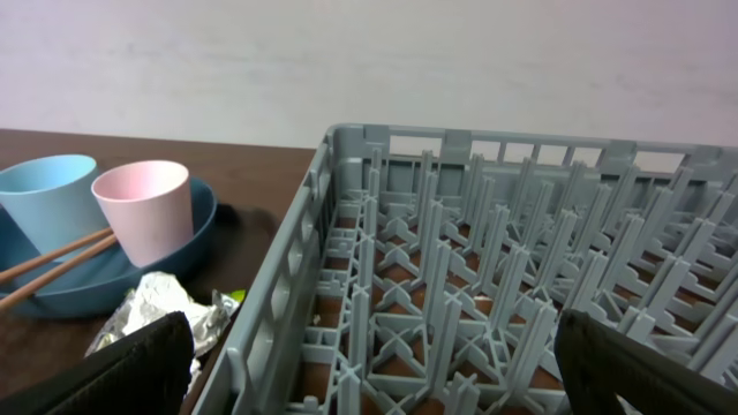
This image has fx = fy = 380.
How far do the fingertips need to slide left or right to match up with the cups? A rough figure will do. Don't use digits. Left: eighteen centimetres.
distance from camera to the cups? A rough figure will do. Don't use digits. Thirty centimetres.
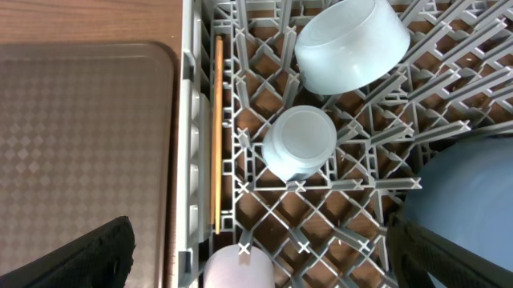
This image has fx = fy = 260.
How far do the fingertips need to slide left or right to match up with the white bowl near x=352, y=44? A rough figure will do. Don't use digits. Right: nine centimetres.
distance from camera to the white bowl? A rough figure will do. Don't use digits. Twenty-four centimetres.
